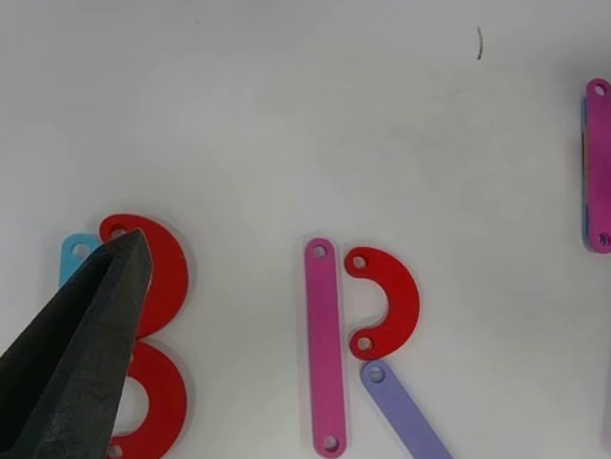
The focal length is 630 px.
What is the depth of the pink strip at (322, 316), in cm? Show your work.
Physical span ≈ 13.0 cm
Edges: (319, 238), (330, 458)
Apparent span = √((330 - 319)² + (458 - 238)²) = 220 px
Depth = focal length × physical span / apparent span = 630 × 13.0 / 220 = 37.2 cm
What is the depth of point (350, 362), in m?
0.375
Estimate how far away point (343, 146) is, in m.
0.409
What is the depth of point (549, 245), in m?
0.421
